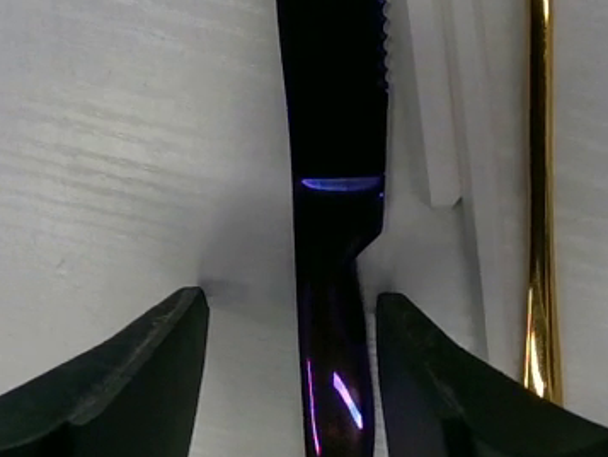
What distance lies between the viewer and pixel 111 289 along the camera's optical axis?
15.4 cm

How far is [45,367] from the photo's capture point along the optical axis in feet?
0.546

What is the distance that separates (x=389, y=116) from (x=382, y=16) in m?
0.019

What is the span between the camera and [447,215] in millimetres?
138

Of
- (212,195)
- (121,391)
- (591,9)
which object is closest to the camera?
(121,391)

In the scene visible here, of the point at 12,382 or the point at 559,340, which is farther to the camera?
the point at 12,382

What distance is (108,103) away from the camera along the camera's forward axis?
13.3 cm

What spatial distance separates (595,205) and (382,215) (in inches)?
1.70

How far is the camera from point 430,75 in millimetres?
124

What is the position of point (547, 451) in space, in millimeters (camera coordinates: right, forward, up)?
(24, 64, -22)

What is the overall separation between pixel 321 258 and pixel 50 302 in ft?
0.216

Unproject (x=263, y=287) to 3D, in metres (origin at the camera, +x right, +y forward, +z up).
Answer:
(-0.009, 0.150, -0.013)

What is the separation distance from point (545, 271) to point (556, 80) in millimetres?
41

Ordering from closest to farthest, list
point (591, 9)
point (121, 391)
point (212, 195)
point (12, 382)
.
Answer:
point (121, 391) → point (591, 9) → point (212, 195) → point (12, 382)

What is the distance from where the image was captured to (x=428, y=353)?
10.3cm

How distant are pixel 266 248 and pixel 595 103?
0.072 m

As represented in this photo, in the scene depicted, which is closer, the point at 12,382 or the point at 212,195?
the point at 212,195

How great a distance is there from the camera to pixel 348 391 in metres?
0.158

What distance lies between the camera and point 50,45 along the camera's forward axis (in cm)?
12.9

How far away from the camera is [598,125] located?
126mm

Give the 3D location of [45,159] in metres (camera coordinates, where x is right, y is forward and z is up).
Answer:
(-0.054, 0.140, 0.015)

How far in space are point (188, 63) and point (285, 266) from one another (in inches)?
1.88
